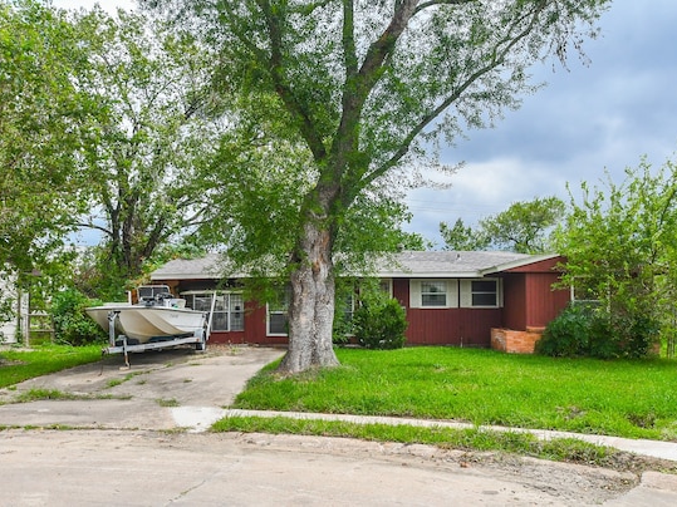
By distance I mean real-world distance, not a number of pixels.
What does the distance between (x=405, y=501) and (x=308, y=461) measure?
181 centimetres

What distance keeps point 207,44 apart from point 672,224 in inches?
437

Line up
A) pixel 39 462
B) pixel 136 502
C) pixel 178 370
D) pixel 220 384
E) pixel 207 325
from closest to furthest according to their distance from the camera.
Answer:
pixel 136 502 → pixel 39 462 → pixel 220 384 → pixel 178 370 → pixel 207 325

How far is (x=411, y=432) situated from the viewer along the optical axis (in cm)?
775

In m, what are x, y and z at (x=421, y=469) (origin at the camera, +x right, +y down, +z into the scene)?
(0.83, 2.16, 6.33)

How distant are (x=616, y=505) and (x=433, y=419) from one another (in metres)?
3.54

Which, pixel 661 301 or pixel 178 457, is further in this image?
pixel 661 301

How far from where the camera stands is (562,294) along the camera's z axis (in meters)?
18.5

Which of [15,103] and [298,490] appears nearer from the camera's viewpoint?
[298,490]

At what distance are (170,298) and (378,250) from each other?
694 centimetres

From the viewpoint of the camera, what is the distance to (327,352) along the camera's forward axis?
40.9 feet

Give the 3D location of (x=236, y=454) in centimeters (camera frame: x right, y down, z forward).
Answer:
(-113, 224, 708)

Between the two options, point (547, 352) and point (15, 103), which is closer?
point (15, 103)

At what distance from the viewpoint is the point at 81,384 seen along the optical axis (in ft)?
42.3

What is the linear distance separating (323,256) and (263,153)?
28.8 feet

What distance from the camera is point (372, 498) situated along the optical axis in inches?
206

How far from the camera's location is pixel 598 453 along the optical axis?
6.72 metres

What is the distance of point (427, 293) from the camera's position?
21.2m

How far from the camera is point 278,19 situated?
1185 cm

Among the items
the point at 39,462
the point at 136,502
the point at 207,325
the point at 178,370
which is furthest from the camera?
the point at 207,325

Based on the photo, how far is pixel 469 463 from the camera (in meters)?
6.59

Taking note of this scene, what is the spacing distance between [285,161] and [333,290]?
792 centimetres

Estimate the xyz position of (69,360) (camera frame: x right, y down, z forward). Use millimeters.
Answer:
(-7097, 2837, 16948)
